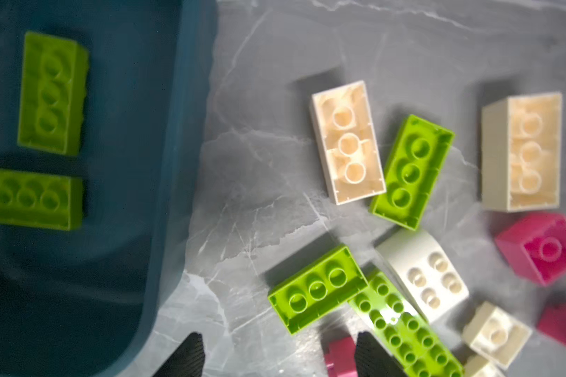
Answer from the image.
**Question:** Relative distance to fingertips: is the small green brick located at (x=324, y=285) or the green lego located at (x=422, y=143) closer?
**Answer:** the small green brick

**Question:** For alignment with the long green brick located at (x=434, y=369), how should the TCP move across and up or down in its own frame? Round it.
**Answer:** right by 0.11 m and down by 0.08 m

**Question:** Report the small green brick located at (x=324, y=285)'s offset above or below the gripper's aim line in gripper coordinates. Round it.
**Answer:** down by 0.03 m

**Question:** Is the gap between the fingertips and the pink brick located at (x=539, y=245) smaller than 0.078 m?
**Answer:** no

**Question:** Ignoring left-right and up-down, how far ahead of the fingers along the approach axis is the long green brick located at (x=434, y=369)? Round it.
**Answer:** 0.04 m

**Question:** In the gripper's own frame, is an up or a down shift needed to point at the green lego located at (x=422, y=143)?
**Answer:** up

